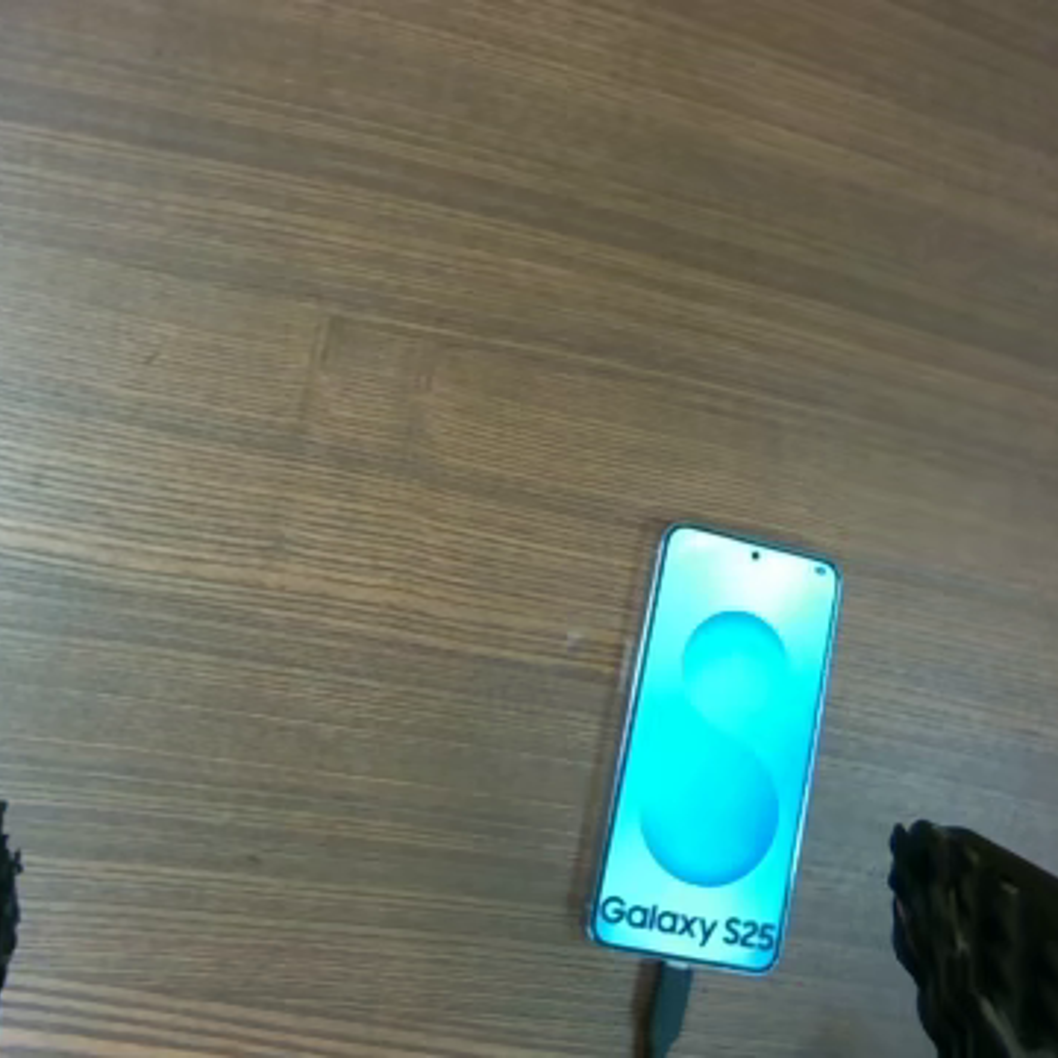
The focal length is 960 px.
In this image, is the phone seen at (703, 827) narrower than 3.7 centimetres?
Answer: No
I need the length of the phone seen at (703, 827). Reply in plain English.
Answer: It's about 14.5 centimetres long.
